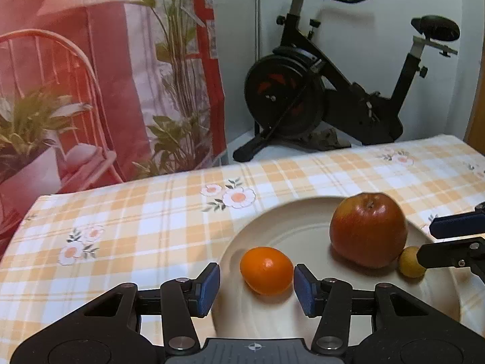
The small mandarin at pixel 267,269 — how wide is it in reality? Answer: Approximately 4.0 cm.
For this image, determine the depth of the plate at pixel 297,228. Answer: Approximately 23.3 cm.
